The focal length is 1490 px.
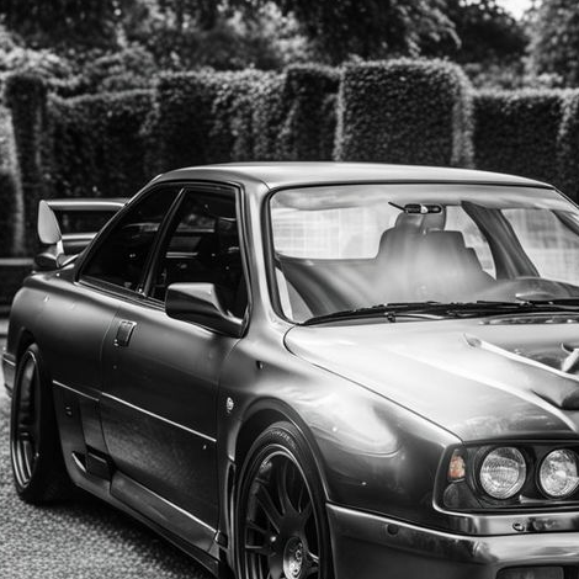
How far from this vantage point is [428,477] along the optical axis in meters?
3.83

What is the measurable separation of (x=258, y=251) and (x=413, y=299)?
1.87ft

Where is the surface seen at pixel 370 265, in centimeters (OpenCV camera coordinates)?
(29, -9, 529)

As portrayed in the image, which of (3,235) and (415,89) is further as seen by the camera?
(3,235)

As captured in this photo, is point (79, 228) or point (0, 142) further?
point (0, 142)

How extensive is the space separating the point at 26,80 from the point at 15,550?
22775mm

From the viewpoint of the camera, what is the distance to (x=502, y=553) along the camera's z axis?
3.70 meters

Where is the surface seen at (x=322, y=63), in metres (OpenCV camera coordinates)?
(0.84, -5.81, 38.36)

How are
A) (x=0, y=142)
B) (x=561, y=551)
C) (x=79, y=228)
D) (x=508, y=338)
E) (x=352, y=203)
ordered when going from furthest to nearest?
1. (x=0, y=142)
2. (x=79, y=228)
3. (x=352, y=203)
4. (x=508, y=338)
5. (x=561, y=551)

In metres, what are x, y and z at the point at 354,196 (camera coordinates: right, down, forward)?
(0.24, -0.34, 5.46)

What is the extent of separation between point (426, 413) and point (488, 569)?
46 cm

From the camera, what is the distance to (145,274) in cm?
619

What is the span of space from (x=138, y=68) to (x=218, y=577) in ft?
140

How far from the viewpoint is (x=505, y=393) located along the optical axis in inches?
157

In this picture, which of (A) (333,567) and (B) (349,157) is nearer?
(A) (333,567)

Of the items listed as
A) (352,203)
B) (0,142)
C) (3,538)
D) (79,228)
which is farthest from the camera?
(0,142)

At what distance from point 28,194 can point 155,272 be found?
74.6 ft

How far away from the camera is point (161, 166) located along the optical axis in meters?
31.7

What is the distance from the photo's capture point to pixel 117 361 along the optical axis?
19.9 feet

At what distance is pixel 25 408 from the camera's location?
7.53 metres

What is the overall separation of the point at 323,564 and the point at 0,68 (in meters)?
36.3

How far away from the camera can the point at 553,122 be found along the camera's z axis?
28.9 metres

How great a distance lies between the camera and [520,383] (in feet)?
13.4
